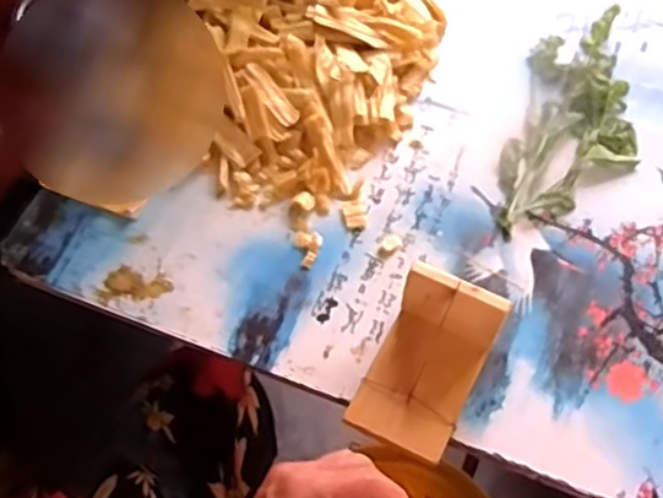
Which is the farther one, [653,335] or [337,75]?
[337,75]

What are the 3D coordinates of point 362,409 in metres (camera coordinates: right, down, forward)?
(0.022, 0.116, 0.538)

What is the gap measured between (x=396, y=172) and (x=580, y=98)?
0.613 ft

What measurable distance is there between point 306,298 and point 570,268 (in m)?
0.218

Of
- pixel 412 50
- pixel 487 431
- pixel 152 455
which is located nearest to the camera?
pixel 487 431

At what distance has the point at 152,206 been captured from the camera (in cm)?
64.3

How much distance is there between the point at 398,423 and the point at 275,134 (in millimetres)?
274

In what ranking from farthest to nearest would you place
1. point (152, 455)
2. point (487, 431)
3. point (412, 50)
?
point (412, 50) → point (152, 455) → point (487, 431)

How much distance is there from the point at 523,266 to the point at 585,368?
95 mm

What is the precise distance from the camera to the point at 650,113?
2.272 feet

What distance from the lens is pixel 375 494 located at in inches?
17.25

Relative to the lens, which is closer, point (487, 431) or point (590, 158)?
point (487, 431)

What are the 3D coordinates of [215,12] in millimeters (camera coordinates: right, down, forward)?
(-114, -230, 721)

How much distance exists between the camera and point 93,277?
23.98 inches

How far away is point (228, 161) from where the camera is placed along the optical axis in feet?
2.138

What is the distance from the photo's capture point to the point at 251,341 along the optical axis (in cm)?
57.5

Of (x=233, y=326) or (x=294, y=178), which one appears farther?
(x=294, y=178)

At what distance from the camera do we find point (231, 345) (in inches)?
22.65

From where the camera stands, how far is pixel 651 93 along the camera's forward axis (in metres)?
0.704

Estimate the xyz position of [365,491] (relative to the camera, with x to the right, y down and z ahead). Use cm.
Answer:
(2.0, 14.2, 43.4)

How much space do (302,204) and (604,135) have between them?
0.283m

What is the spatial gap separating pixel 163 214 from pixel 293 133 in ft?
0.439

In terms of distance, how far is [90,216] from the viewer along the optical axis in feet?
2.094
